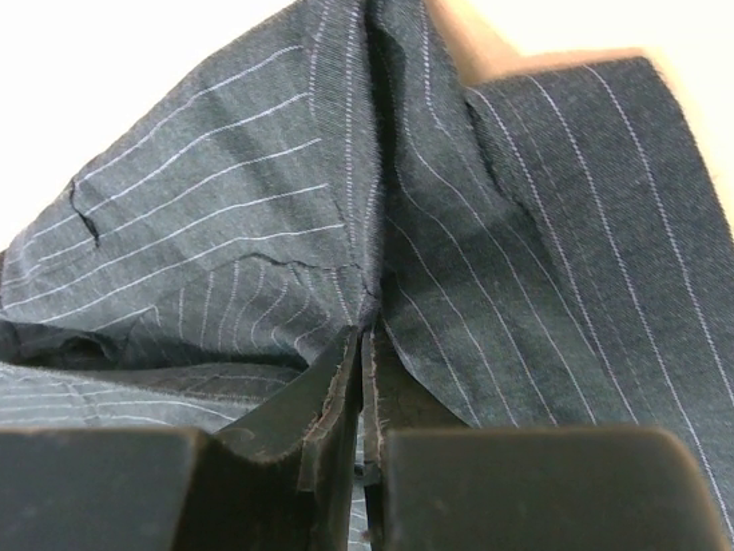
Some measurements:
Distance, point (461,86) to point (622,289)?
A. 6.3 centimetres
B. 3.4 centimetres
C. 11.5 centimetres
A
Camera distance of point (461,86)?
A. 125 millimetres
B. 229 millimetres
A
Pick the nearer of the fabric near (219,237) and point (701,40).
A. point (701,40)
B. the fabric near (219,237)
A
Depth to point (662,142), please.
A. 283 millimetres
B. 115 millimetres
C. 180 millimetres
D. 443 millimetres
B
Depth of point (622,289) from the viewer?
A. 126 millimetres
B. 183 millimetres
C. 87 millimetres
A
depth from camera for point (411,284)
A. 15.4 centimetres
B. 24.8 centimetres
A
